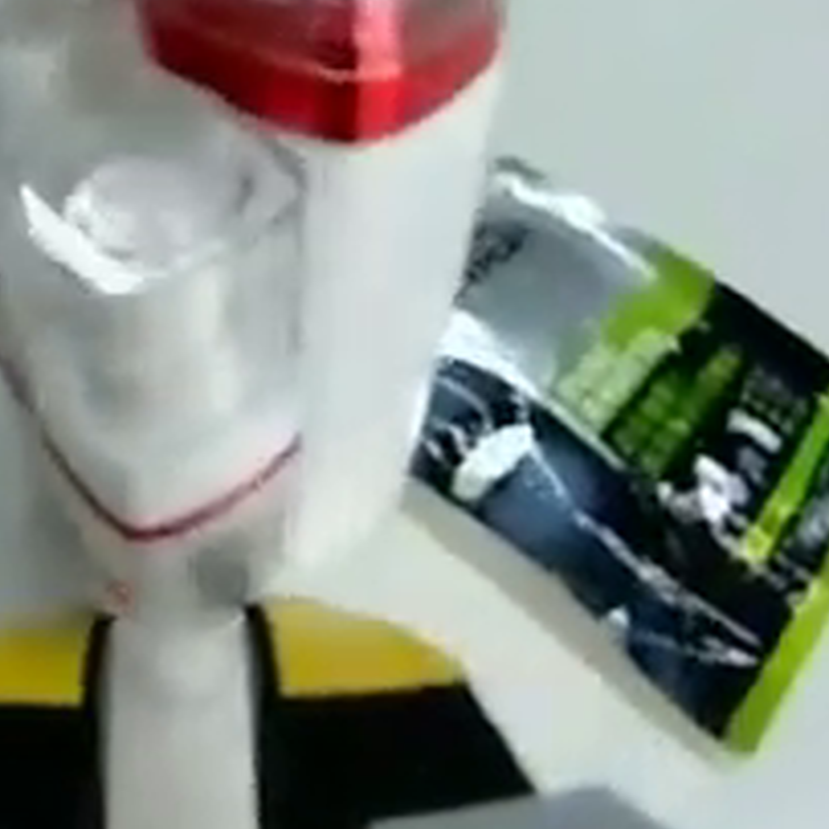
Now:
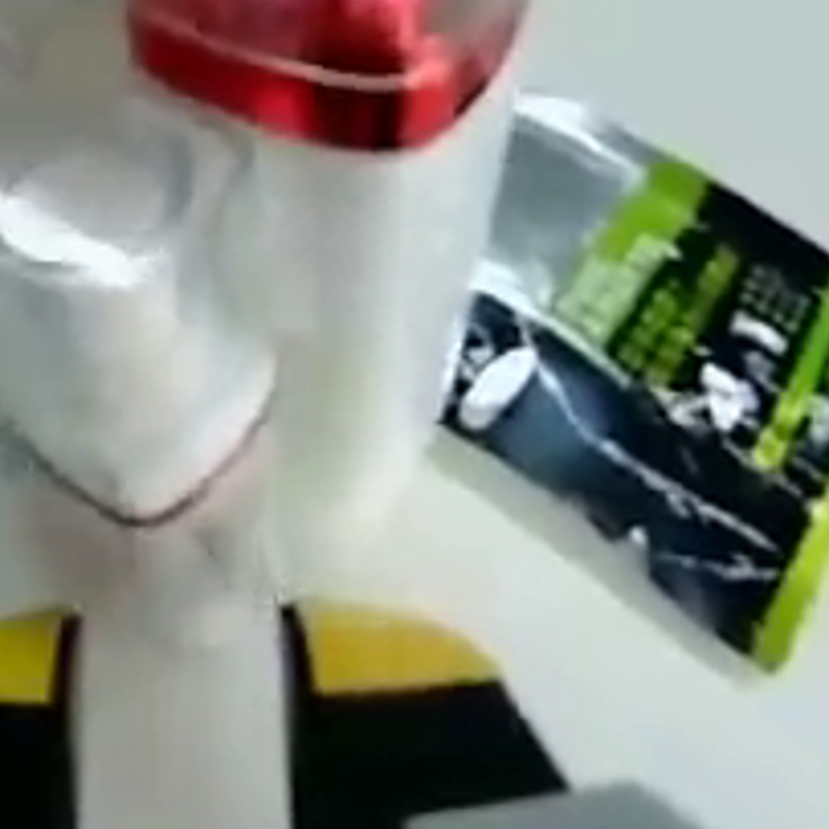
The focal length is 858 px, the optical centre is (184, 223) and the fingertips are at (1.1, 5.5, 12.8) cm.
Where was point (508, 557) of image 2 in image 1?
[486, 619]
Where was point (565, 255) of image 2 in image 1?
[569, 341]
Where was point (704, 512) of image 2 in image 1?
[687, 599]
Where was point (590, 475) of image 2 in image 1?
[576, 553]
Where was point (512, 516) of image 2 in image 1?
[493, 582]
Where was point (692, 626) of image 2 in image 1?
[666, 705]
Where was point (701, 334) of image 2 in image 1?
[698, 427]
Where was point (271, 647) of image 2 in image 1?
[240, 650]
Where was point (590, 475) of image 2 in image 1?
[576, 553]
